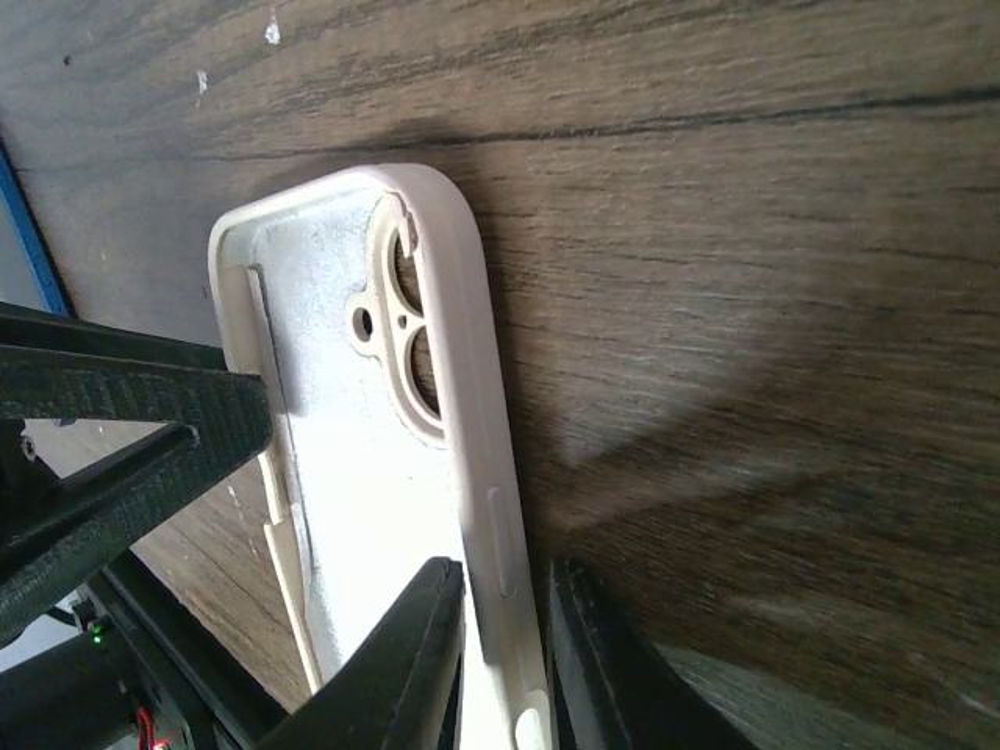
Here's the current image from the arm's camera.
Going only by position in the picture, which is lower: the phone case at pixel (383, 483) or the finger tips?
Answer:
The finger tips are lower in the picture.
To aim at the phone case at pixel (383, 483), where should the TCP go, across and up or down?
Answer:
I'd say 0.024 m left and 0.002 m up.
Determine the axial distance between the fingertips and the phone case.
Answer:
Estimated 0.027 m.
